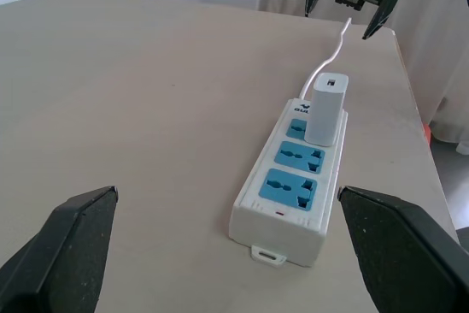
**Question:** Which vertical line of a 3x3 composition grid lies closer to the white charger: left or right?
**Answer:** right

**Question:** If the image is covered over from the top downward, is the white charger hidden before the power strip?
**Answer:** yes

